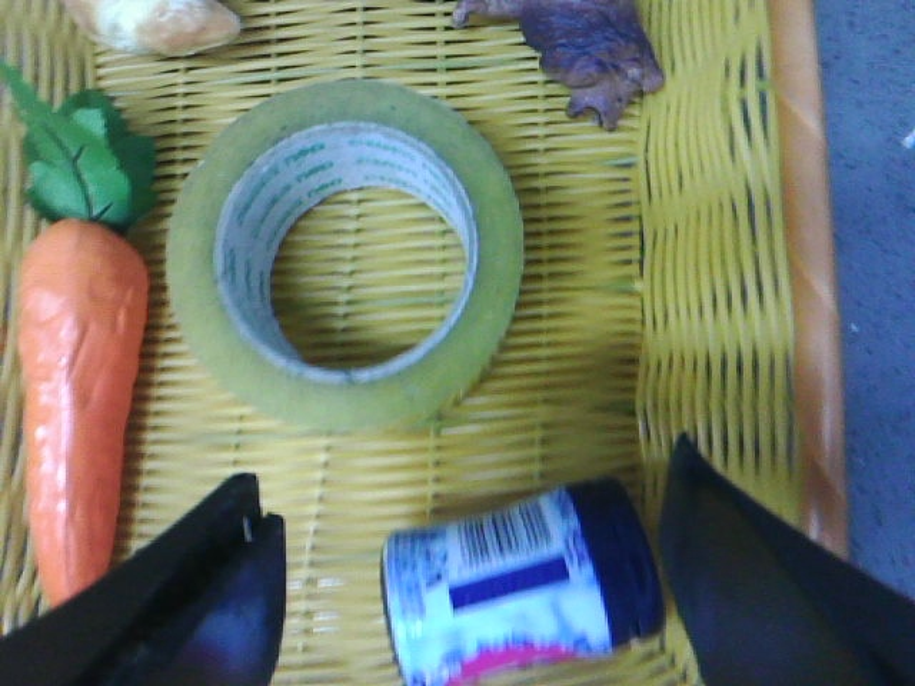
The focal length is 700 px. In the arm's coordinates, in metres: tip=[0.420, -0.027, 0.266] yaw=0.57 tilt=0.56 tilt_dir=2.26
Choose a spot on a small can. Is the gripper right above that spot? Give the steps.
Small can: at (545, 579)
Going straight down, the gripper lands at: (498, 491)
Gap right in the picture ≈ 0.014 m
Gap up in the picture ≈ -0.023 m
Picture right, in the arm's axes = (cos(yaw), sin(yaw)) = (cos(0.57), sin(0.57)) = (0.842, 0.540)
Picture up, in the arm's axes = (-sin(yaw), cos(yaw)) = (-0.540, 0.842)
Move = gap right × picture right + gap up × picture up = 0.014 × (0.842, 0.540) + (-0.023) × (-0.540, 0.842) = (0.024, -0.012) m
New position = tip + move = (0.420, -0.027) + (0.024, -0.012) = (0.444, -0.039) m
Length of the move = √(0.024² + (-0.012)²) = 0.027 m
Lined up (within 0.02 m)? 0.027 ≥ 0.02, so no
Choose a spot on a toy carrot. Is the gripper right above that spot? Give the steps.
Toy carrot: at (83, 282)
Going straight down, the gripper lands at: (498, 491)
Gap right in the picture ≈ -0.137 m
Gap up in the picture ≈ 0.072 m
Picture right, in the arm's axes = (cos(yaw), sin(yaw)) = (cos(0.57), sin(0.57)) = (0.842, 0.540)
Picture up, in the arm's axes = (-sin(yaw), cos(yaw)) = (-0.540, 0.842)
Move = gap right × picture right + gap up × picture up = -0.137 × (0.842, 0.540) + 0.072 × (-0.540, 0.842) = (-0.154, -0.013) m
New position = tip + move = (0.420, -0.027) + (-0.154, -0.013) = (0.266, -0.040) m
Length of the move = √((-0.154)² + (-0.013)²) = 0.155 m
Lined up (within 0.02 m)? 0.155 ≥ 0.02, so no
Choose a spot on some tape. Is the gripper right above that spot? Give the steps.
Tape: at (319, 142)
Going straight down, the gripper lands at: (498, 491)
Gap right in the picture ≈ -0.054 m
Gap up in the picture ≈ 0.114 m
Picture right, in the arm's axes = (cos(yaw), sin(yaw)) = (cos(0.57), sin(0.57)) = (0.842, 0.540)
Picture up, in the arm's axes = (-sin(yaw), cos(yaw)) = (-0.540, 0.842)
Move = gap right × picture right + gap up × picture up = -0.054 × (0.842, 0.540) + 0.114 × (-0.540, 0.842) = (-0.107, 0.067) m
New position = tip + move = (0.420, -0.027) + (-0.107, 0.067) = (0.313, 0.040) m
Length of the move = √((-0.107)² + 0.067²) = 0.126 m
Lined up (within 0.02 m)? 0.126 ≥ 0.02, so no
